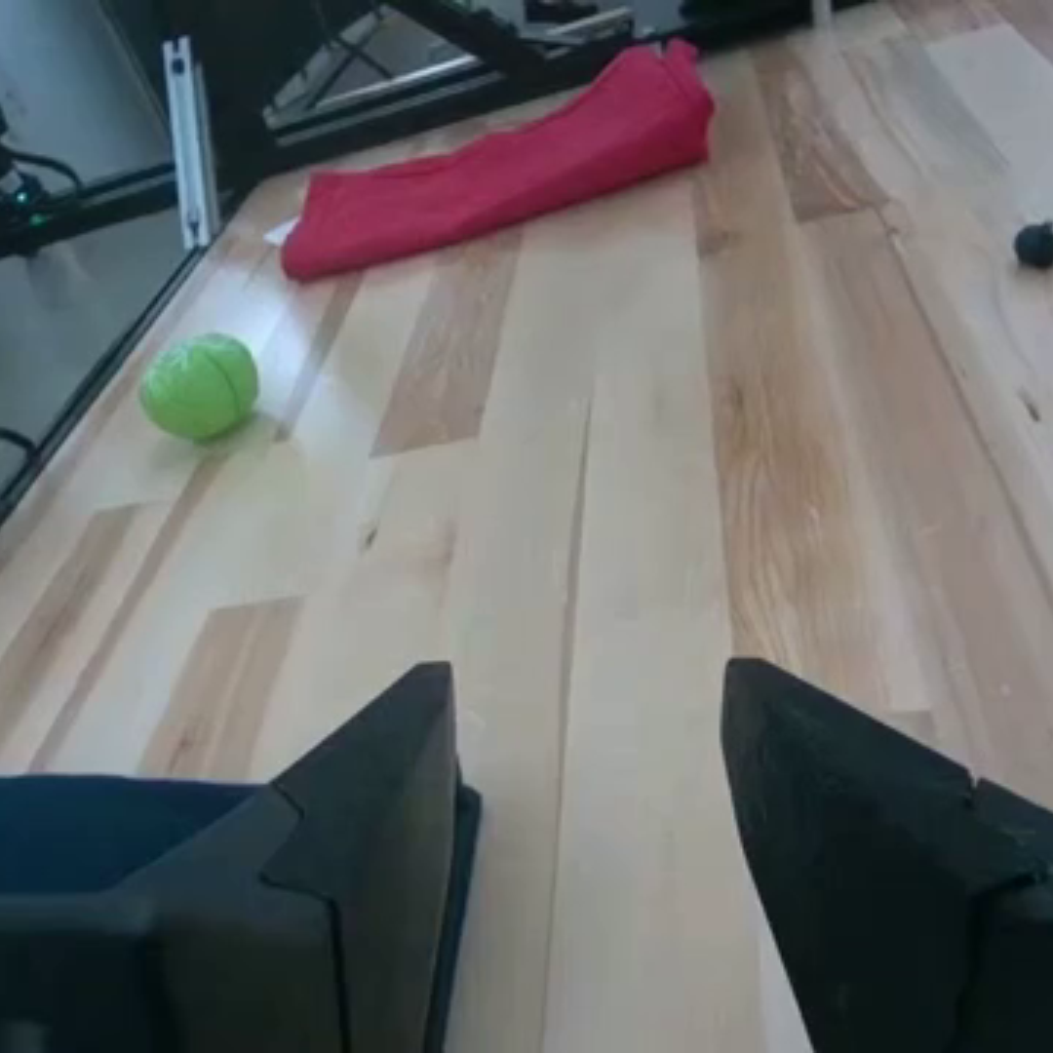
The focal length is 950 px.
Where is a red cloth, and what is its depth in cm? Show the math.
Pixel: (384, 214)
Edge pixels: (295, 228), (706, 92)
Apparent size = √((706 - 295)² + (228 - 92)²) = 433 px
True size ≈ 23.8 cm
Depth = focal length × true size / apparent size = 950 × 23.8 / 433 = 52.2 cm
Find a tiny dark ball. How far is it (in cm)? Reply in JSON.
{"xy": [1039, 244], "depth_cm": 32.8}
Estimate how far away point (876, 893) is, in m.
0.07
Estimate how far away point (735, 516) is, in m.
0.28
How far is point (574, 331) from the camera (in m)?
0.40
